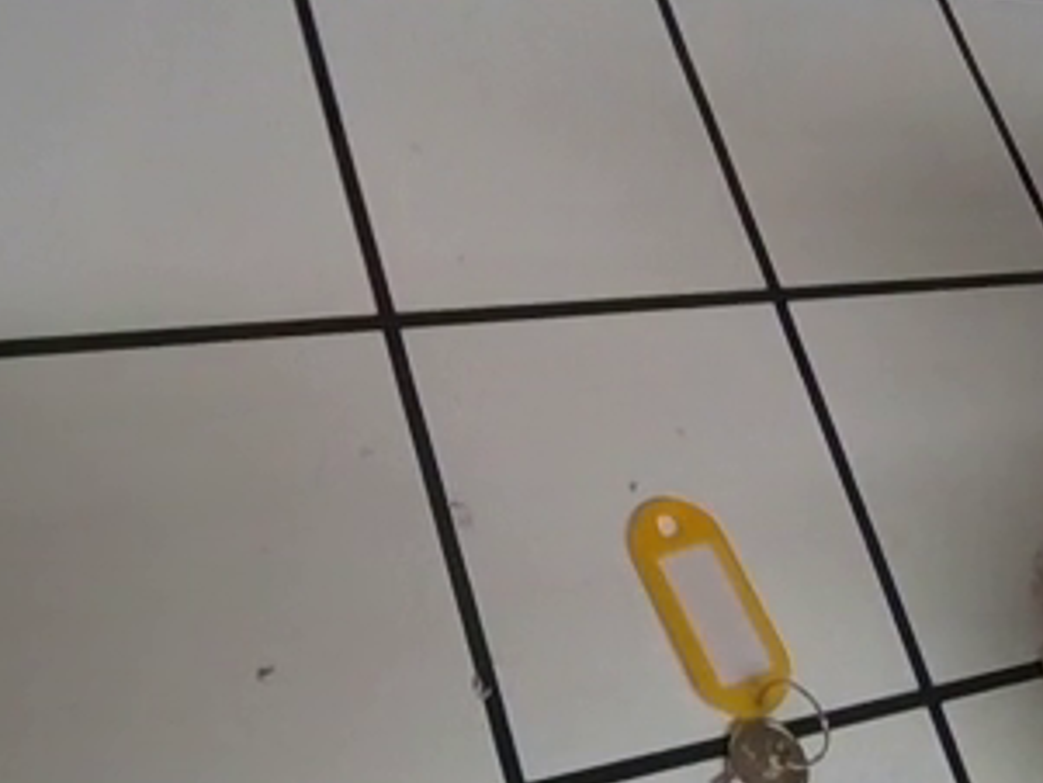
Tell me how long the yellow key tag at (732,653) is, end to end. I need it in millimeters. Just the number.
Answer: 49
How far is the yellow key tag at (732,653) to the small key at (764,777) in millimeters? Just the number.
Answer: 26
